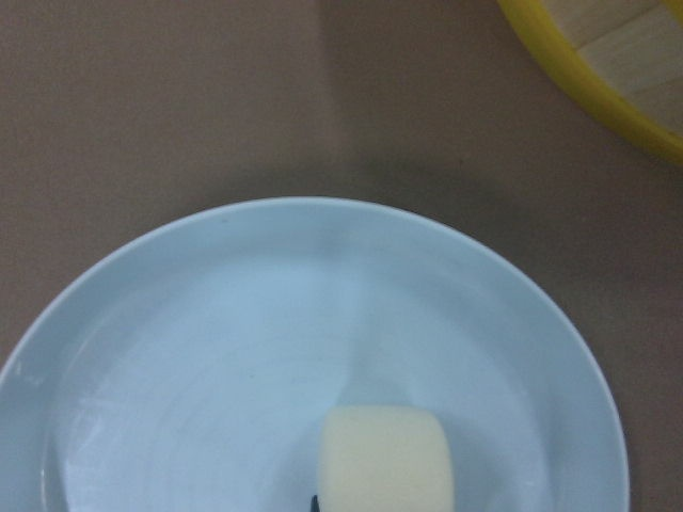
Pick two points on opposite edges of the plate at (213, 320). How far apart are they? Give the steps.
Actual size ≈ 15.4 cm
Edges: (12, 354), (591, 354)
Size in the image = 591 − 12 = 579 px
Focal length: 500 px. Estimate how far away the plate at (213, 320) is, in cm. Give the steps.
Distance = focal length × actual size / size in the image = 500 × 15.4 / 579 = 13.3 cm
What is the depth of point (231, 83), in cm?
14.2
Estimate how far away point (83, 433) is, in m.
0.148
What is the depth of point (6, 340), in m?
0.149
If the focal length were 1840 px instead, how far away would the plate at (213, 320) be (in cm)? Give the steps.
Distance = focal length × actual size / size in the image = 1840 × 15.4 / 579 = 48.9 cm
